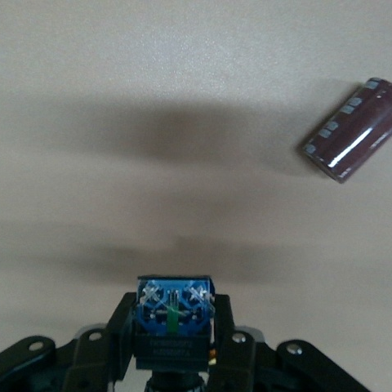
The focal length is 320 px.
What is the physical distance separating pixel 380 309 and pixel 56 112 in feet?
0.827

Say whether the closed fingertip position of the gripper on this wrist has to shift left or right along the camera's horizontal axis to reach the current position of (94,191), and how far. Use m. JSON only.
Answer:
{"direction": "left", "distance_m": 0.054}

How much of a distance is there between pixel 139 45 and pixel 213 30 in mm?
41

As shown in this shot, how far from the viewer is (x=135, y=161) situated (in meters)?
0.193

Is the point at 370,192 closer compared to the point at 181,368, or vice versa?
the point at 181,368

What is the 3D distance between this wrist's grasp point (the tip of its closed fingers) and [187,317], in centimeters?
1.4

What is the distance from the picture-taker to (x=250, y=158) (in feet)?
0.626

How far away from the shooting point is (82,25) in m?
0.171

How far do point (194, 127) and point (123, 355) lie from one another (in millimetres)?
124

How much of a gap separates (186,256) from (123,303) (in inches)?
2.80

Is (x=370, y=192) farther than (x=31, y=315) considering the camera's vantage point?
No

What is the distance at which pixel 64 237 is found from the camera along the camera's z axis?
0.208 m

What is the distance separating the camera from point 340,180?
17.2cm

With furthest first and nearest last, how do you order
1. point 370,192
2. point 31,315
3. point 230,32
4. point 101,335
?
1. point 31,315
2. point 370,192
3. point 230,32
4. point 101,335

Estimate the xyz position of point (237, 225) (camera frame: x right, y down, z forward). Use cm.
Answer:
(2.7, 1.9, 20.4)

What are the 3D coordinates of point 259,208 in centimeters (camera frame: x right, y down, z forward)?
(4.0, 0.8, 20.0)

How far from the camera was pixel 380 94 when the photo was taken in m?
0.158

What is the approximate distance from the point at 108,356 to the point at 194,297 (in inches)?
2.18

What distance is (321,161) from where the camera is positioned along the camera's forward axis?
16.7 cm

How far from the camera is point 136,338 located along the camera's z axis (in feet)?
0.472

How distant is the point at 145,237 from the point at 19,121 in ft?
0.338

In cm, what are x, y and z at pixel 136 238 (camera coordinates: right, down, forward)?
(-3.9, 2.8, 20.8)

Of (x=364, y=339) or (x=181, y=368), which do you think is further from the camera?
(x=364, y=339)

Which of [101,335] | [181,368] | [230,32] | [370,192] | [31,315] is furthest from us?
[31,315]

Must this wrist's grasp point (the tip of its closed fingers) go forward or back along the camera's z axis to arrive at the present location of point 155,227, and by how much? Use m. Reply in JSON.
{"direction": "forward", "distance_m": 0.041}

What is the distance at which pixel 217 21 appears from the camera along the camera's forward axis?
0.556 feet

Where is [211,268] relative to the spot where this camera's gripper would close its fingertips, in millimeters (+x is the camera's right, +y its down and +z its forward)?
(20, -12, 49)
